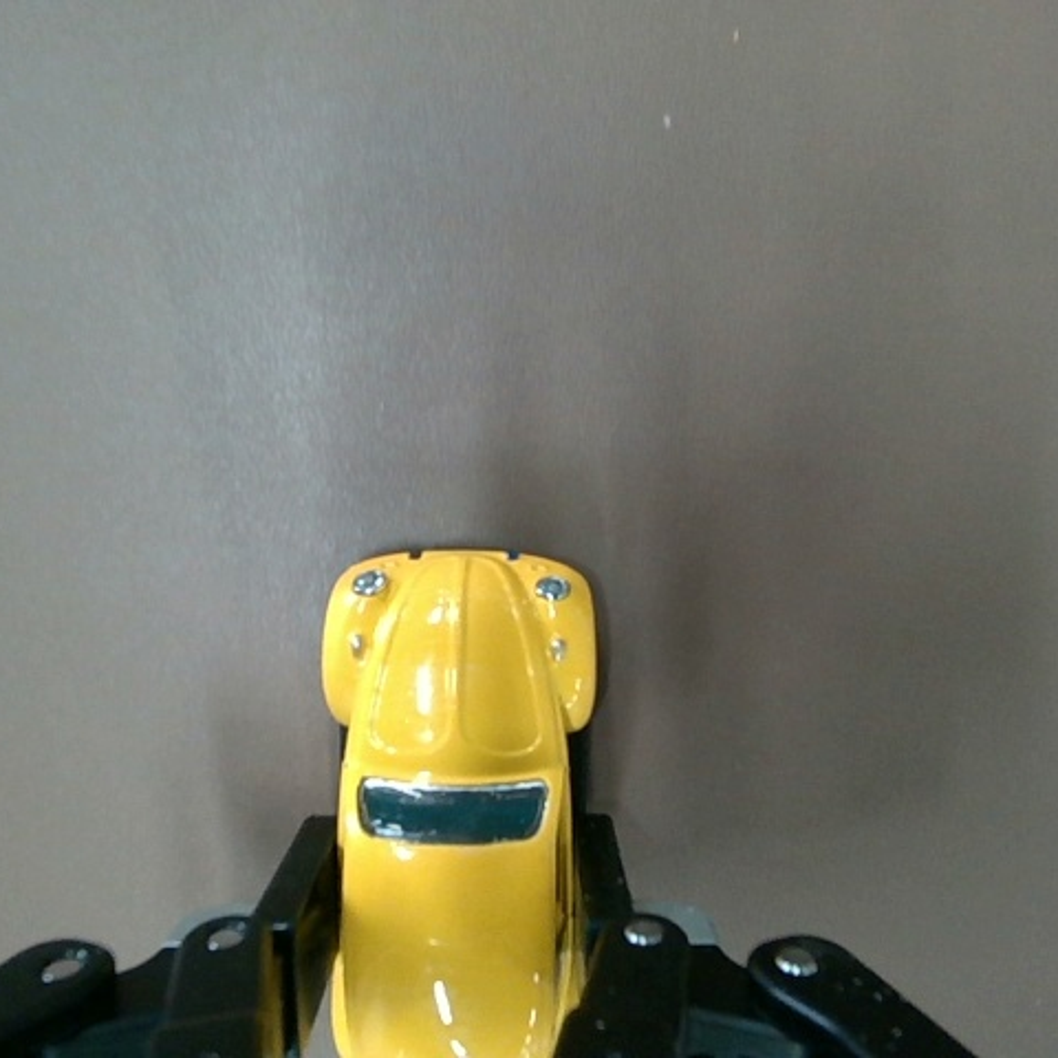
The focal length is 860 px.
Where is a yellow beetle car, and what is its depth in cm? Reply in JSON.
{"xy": [455, 651], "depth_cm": 13.4}
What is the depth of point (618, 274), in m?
0.154
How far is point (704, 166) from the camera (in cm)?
15.1
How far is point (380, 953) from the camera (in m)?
0.129
